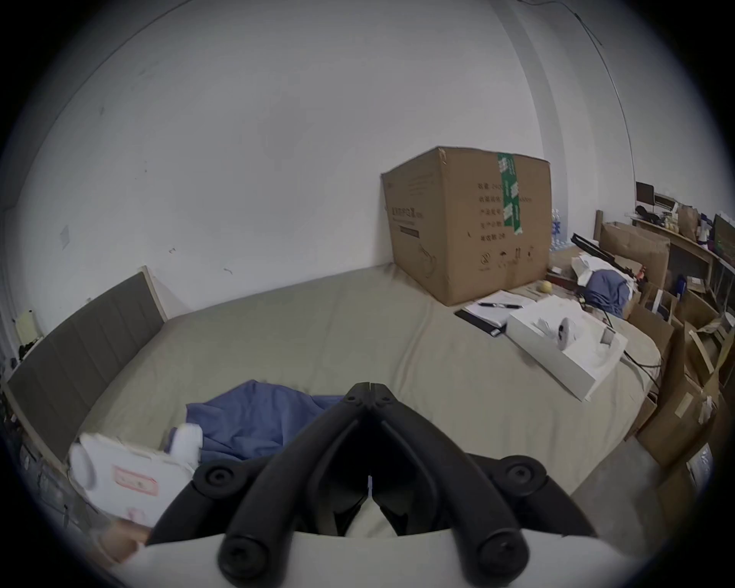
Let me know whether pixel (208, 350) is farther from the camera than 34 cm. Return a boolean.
true
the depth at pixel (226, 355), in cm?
roughly 58.3 cm
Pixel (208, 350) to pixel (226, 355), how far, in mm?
roughly 118 mm
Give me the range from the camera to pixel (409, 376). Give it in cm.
roughly 43.3 cm
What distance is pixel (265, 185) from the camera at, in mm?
roughly 928 mm
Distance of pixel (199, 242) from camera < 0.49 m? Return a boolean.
false
